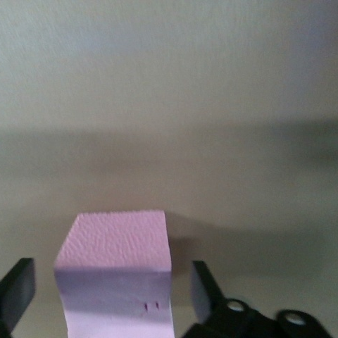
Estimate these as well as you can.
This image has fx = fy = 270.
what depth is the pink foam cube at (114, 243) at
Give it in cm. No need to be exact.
The pink foam cube at (114, 243) sits 15 cm from the camera.
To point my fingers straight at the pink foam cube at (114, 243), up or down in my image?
For pointing at the pink foam cube at (114, 243), the required shift in the wrist image is up.
